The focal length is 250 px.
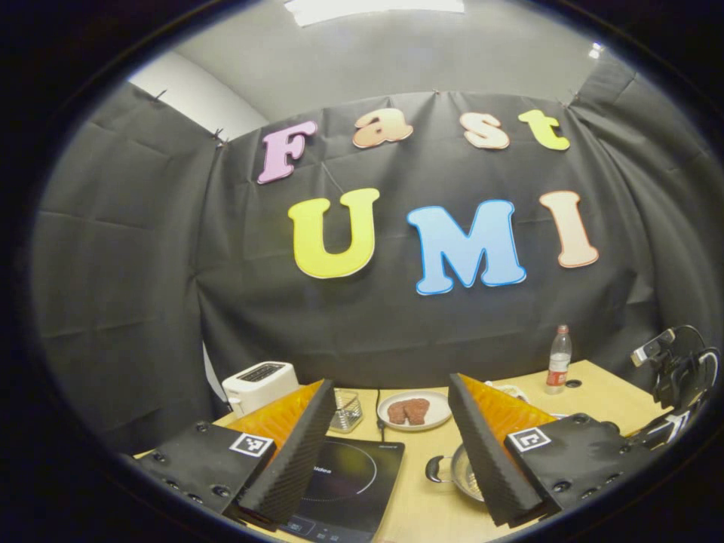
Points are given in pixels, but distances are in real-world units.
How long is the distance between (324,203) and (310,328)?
1.706 ft

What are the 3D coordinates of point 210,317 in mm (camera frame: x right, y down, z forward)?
(-675, 225, 894)

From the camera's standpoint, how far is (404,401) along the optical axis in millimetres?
600

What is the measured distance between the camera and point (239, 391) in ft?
1.568

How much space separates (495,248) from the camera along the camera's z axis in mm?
694

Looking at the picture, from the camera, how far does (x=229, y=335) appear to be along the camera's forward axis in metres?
0.899

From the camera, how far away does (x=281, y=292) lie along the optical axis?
0.858m

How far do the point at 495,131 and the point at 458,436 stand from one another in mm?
1203

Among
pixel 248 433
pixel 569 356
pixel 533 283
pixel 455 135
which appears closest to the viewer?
pixel 248 433

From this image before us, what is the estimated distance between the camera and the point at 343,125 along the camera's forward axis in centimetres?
92.1

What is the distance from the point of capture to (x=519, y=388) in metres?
0.535

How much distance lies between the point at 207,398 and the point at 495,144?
1692 mm

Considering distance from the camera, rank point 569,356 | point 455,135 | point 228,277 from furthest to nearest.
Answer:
1. point 228,277
2. point 455,135
3. point 569,356

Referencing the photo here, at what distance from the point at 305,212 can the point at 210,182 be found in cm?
65.7

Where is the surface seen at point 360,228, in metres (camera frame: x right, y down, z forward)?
(-0.008, -0.169, 0.813)

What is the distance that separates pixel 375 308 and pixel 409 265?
0.636ft

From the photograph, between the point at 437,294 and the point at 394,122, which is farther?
the point at 394,122

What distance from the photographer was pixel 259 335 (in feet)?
2.860

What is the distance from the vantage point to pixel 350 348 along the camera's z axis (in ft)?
2.587

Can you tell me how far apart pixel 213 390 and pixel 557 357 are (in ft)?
4.416

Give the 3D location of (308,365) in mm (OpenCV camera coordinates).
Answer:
(-205, 394, 822)

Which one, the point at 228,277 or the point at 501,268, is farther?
the point at 228,277

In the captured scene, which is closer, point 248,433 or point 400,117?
point 248,433
